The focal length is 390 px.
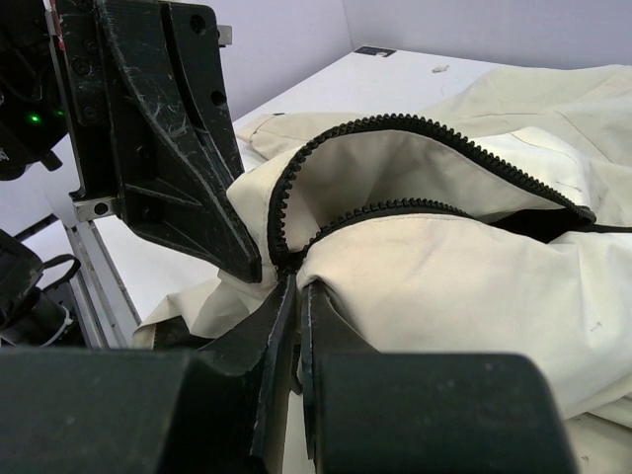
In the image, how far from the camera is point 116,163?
0.174 meters

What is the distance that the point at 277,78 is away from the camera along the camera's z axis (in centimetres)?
84.7

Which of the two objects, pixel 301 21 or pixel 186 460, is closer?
pixel 186 460

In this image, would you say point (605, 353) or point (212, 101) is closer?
point (605, 353)

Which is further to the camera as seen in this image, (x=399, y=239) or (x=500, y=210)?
(x=500, y=210)

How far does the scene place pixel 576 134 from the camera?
0.334 meters

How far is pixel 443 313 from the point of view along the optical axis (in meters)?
0.129

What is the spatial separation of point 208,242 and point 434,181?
97mm

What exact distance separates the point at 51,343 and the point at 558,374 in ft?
1.674

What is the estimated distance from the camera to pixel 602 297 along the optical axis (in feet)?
0.500

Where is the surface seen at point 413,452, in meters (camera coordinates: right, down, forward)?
(0.008, 0.016, 0.030)

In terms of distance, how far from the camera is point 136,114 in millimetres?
168

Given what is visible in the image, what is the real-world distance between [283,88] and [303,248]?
2.634 feet

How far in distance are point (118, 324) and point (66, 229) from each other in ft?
1.036

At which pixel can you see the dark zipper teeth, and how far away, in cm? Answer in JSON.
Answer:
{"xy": [395, 122], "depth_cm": 14.2}

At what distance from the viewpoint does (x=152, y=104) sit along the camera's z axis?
0.153 metres

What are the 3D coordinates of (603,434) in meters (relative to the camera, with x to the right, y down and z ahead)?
(0.184, 0.123, 0.246)

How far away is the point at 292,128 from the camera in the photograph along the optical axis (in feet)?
2.044
